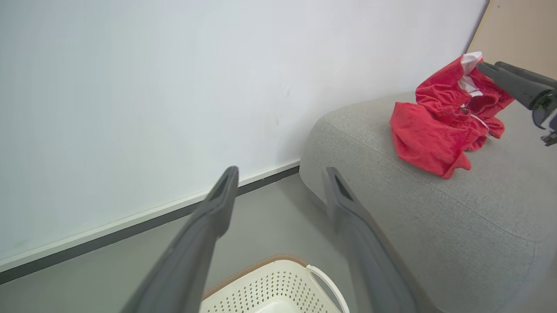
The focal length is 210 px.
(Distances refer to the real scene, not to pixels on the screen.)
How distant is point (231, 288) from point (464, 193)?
0.459 metres

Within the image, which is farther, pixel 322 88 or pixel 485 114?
pixel 322 88

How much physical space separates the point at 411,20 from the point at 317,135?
0.633 metres

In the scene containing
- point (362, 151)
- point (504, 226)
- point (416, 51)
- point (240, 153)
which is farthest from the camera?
point (416, 51)

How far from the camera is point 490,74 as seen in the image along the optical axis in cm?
36.2

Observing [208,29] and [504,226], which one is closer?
[504,226]

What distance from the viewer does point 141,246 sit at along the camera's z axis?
55.5cm

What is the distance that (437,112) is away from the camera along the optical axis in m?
0.384

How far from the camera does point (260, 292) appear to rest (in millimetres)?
457

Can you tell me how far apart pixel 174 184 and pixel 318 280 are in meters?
0.436

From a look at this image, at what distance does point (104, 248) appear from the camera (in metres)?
0.538

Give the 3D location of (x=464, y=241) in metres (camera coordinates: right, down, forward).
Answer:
(0.317, 0.130, 0.345)

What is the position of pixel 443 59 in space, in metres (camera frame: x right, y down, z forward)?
(0.859, -0.557, 1.057)

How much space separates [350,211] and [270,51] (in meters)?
0.543

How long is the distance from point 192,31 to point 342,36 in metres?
0.441

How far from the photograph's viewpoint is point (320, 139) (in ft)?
1.851

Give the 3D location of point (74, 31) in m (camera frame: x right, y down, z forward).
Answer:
(-0.336, -0.222, 0.319)

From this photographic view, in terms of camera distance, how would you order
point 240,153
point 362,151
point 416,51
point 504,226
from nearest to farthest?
point 504,226, point 362,151, point 240,153, point 416,51

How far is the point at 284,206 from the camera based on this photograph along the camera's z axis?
0.714 meters

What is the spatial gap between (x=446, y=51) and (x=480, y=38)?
0.143m

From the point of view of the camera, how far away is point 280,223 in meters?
0.661

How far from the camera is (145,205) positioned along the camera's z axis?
554 mm
